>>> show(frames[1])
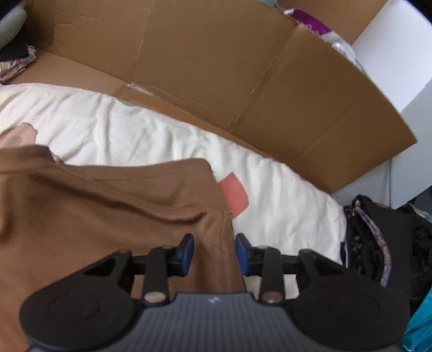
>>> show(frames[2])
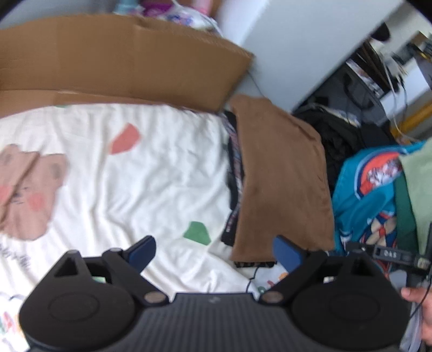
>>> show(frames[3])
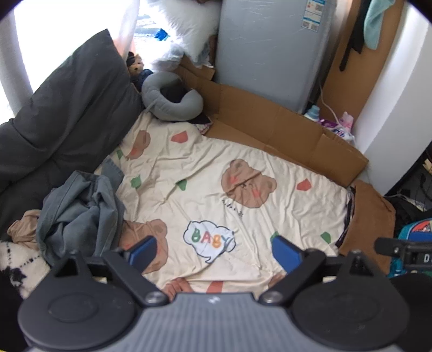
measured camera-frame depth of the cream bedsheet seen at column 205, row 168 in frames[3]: 768 millimetres
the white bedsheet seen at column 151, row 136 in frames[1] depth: 258 millimetres
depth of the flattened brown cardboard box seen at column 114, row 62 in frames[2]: 304 millimetres
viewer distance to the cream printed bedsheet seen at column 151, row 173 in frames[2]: 374 millimetres
